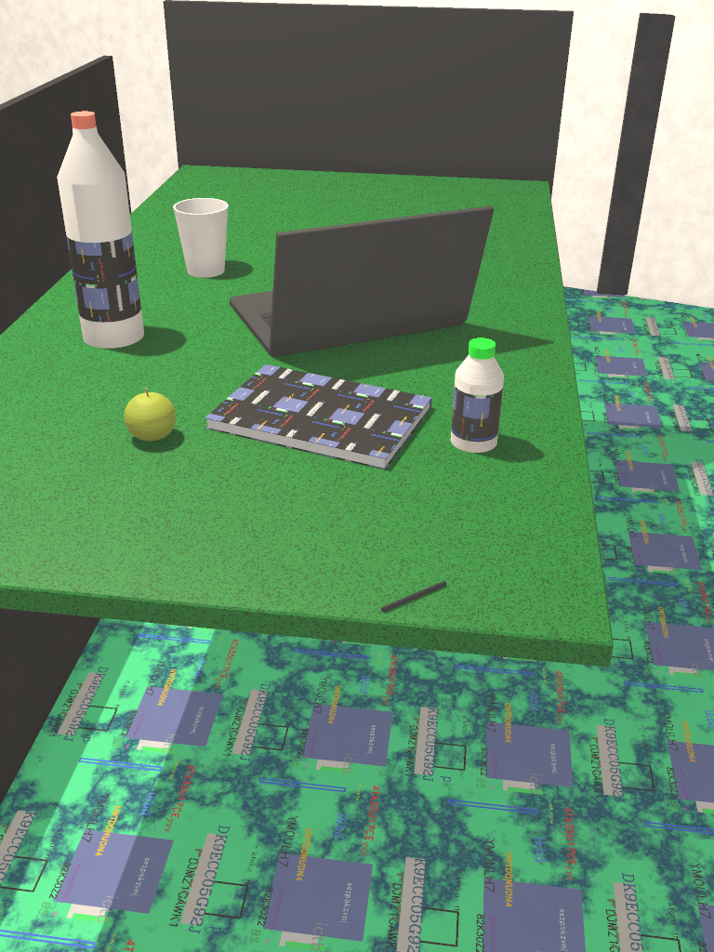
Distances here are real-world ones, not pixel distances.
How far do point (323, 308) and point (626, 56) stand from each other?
2855 mm

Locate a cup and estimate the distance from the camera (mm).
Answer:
[203,234], 1542 mm

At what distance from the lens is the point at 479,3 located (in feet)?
12.070

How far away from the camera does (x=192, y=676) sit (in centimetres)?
212.8

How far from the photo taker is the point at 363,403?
119.4 centimetres

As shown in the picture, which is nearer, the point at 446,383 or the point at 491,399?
the point at 491,399

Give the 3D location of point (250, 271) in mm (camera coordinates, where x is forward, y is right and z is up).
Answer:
(1619, -182, 350)

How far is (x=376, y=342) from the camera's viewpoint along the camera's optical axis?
4.531 feet

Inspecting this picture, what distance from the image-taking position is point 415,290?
1.347 meters

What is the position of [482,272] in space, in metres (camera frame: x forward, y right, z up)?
(1.622, 0.214, 0.347)

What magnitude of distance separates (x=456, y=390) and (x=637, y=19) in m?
3.027

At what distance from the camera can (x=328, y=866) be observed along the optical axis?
172.7cm

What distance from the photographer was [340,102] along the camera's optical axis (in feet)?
6.770

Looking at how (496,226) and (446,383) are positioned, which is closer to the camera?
(446,383)

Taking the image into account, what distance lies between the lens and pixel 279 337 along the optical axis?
131.4 cm

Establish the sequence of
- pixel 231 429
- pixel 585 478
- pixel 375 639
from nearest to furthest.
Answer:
pixel 375 639 < pixel 585 478 < pixel 231 429

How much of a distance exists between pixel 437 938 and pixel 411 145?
5.218 ft

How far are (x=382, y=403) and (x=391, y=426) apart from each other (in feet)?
0.187

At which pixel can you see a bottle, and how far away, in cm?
(477,399), 108.6 cm
